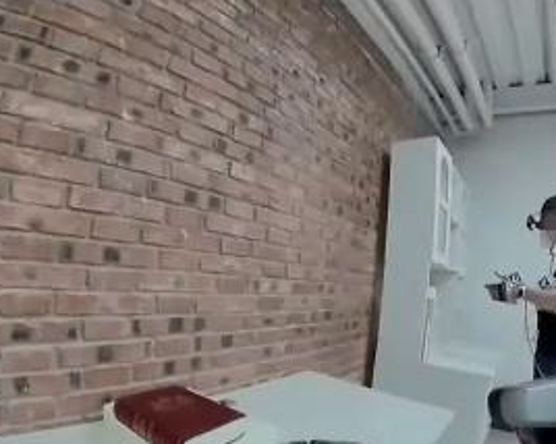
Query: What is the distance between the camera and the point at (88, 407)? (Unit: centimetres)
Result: 59.9
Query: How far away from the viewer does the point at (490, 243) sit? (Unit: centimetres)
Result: 220.9
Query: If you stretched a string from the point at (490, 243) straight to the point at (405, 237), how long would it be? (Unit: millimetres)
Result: 1275
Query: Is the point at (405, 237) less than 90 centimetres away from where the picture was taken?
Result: No.
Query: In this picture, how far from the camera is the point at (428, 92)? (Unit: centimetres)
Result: 205.1
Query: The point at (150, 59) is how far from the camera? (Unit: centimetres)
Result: 79.5
